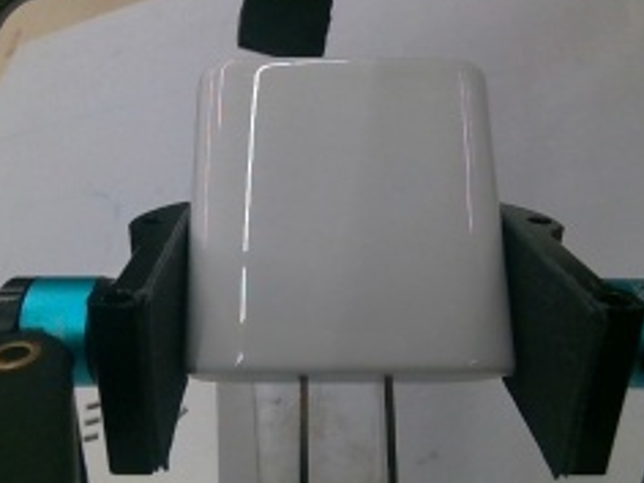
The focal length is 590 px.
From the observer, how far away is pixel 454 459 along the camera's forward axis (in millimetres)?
198

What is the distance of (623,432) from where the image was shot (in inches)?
7.27

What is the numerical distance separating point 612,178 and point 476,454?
0.116 m

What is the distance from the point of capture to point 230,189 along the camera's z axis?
0.092 meters

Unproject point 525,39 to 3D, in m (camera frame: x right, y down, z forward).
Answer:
(0.096, -0.096, 0.287)

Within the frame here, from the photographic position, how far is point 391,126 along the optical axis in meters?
0.092

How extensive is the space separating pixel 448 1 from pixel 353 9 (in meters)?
0.059

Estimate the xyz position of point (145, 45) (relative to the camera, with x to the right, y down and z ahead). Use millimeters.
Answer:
(-129, -144, 427)

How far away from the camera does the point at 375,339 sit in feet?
0.298

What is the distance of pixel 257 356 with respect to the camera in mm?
90

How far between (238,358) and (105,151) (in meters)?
0.320

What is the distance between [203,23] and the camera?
41.0 cm

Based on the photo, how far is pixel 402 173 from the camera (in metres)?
0.093

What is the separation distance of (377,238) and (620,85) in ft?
0.681

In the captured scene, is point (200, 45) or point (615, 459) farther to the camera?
point (200, 45)

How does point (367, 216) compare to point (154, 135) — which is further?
point (154, 135)

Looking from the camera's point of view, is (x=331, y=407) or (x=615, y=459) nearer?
(x=615, y=459)

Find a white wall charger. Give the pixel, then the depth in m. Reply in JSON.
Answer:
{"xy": [345, 214], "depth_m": 0.092}
